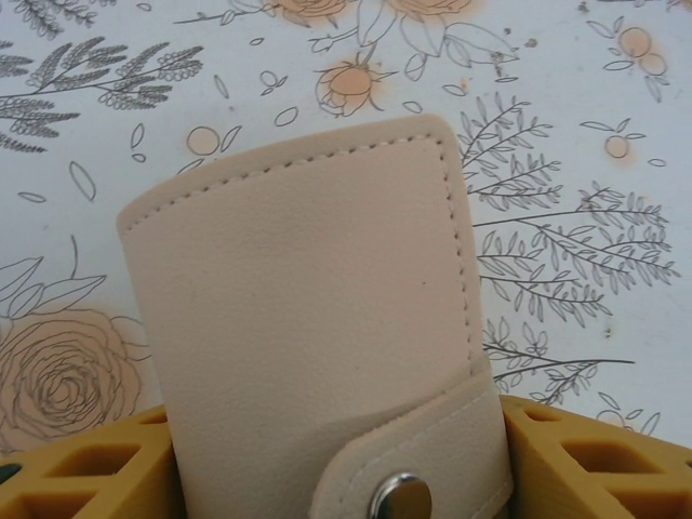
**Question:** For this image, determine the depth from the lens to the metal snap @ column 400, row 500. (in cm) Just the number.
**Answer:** 6

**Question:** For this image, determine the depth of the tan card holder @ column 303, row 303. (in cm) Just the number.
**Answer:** 6

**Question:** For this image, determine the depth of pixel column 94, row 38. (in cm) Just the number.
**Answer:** 13

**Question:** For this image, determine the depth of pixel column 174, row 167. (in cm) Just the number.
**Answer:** 12

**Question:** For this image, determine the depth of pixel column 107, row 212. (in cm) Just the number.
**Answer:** 12

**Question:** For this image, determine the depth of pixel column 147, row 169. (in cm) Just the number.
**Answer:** 12

